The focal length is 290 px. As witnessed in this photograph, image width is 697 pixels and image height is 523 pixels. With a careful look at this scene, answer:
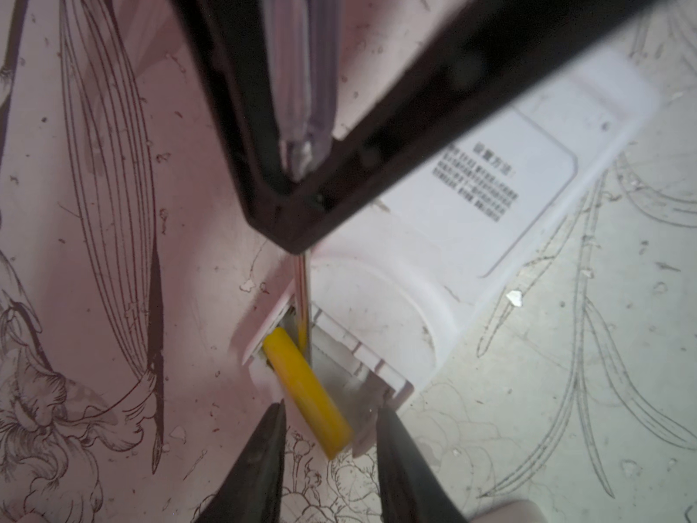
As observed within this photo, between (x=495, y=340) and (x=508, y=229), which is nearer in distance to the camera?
(x=508, y=229)

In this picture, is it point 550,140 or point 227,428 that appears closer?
point 550,140

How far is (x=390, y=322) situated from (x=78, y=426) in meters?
0.151

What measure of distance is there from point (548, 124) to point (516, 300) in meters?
0.056

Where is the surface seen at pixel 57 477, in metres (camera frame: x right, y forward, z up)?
(-0.140, 0.134, -0.097)

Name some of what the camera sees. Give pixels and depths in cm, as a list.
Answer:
- white plastic remote control (448, 253): 9.6 cm

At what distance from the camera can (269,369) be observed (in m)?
0.104

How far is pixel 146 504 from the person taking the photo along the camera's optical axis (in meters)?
0.133

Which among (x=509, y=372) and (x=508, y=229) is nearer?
(x=508, y=229)

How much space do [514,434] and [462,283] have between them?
66 millimetres

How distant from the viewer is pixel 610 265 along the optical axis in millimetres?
109

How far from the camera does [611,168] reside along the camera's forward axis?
10.4cm

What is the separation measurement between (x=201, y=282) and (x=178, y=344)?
28 mm

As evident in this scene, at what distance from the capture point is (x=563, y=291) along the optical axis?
0.364 ft

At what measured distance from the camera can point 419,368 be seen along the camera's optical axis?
9.8cm

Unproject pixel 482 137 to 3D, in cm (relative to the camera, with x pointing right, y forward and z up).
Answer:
(4.0, 9.1, 3.5)

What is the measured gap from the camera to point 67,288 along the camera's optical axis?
4.71 inches

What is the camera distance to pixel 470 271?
0.097 meters
